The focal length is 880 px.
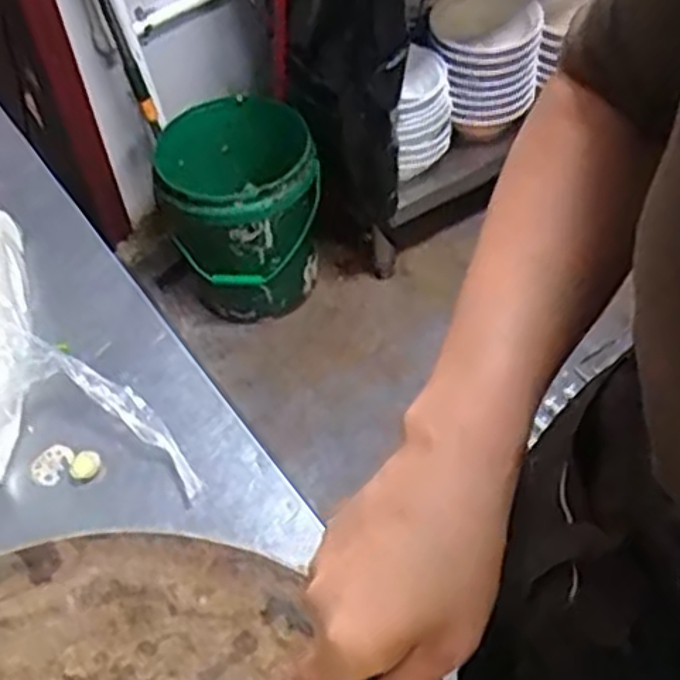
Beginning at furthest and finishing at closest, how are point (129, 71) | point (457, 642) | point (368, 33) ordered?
point (129, 71), point (368, 33), point (457, 642)

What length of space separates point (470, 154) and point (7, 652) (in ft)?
4.527

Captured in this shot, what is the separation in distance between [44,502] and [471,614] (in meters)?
0.429

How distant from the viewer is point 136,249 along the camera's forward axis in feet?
6.107

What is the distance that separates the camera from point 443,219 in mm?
1734

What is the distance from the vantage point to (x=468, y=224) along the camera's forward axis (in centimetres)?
181.5

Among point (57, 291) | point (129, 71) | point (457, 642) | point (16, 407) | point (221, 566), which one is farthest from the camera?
point (129, 71)

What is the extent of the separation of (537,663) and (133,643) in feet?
0.781

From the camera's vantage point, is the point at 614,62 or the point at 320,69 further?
the point at 320,69

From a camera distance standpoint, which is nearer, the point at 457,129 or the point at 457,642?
the point at 457,642

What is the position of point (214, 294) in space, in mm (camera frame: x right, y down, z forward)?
(-234, -83, 1645)

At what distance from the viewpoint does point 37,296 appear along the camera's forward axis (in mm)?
811

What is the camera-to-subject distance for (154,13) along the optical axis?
1.612 m

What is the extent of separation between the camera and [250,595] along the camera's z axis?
1.739 feet

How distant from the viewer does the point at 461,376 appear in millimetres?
379

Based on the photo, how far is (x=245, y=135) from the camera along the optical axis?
1655mm

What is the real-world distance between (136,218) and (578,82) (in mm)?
1546

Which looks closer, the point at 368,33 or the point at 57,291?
the point at 57,291

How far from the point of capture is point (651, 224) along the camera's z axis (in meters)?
0.305

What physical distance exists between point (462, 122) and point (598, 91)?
1326 millimetres

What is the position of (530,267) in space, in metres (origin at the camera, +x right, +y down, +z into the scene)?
(0.082, -0.031, 0.387)

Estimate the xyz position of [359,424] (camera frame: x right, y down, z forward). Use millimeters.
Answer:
(35, 153, 1582)

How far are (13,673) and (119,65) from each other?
136.3 centimetres
